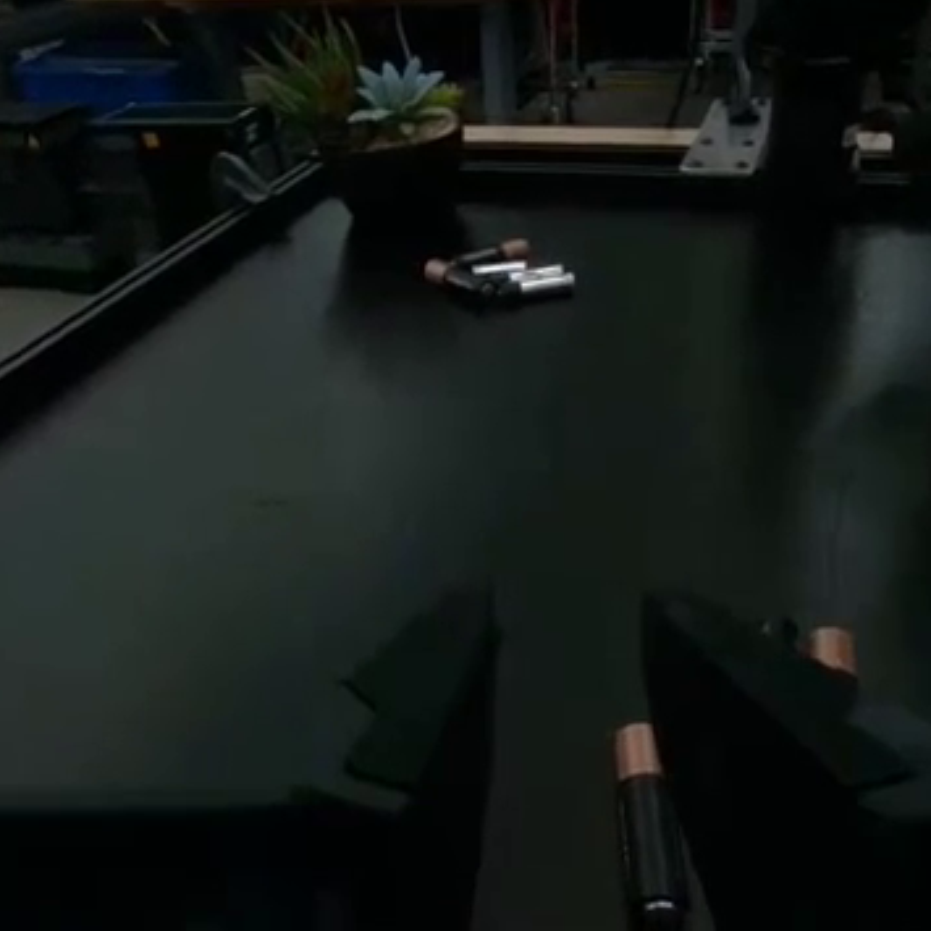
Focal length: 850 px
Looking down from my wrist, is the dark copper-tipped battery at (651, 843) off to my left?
No
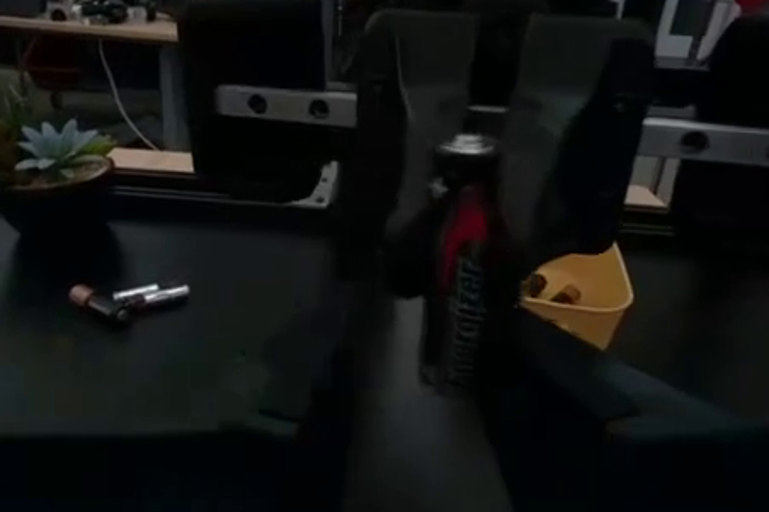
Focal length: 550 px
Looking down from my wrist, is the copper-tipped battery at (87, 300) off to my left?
Yes
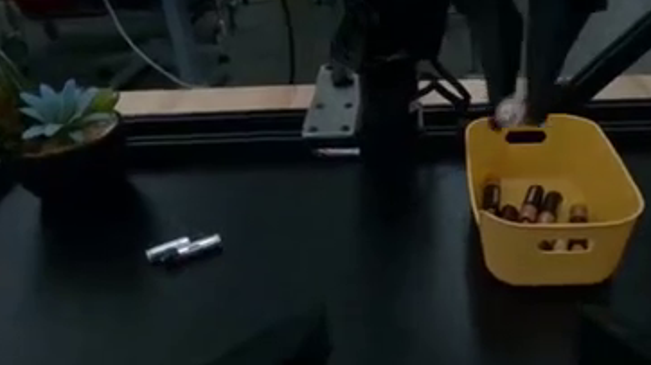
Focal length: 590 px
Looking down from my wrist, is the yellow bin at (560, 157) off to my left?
No
